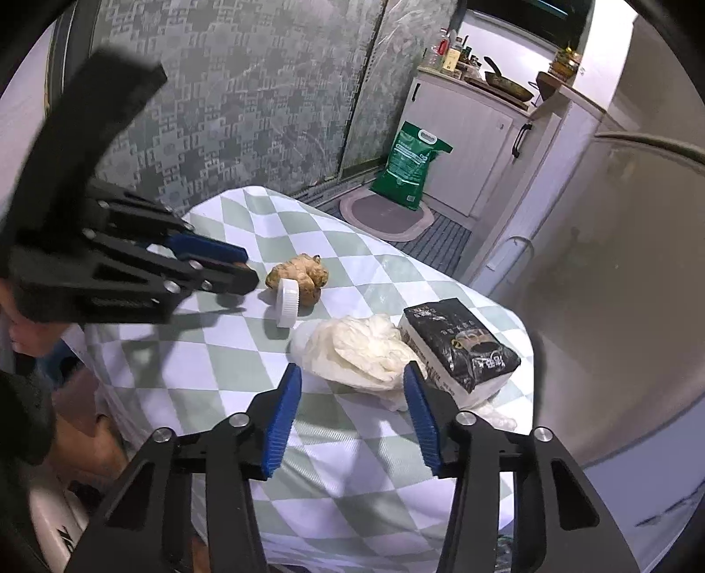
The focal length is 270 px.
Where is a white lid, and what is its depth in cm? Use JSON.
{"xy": [287, 302], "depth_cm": 15.4}
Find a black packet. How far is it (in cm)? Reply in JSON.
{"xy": [458, 344], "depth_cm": 15.0}
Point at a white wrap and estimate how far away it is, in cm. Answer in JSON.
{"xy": [361, 348], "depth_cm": 13.2}
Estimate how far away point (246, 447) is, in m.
0.07
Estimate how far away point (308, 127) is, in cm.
72.5
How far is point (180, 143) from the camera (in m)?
0.41
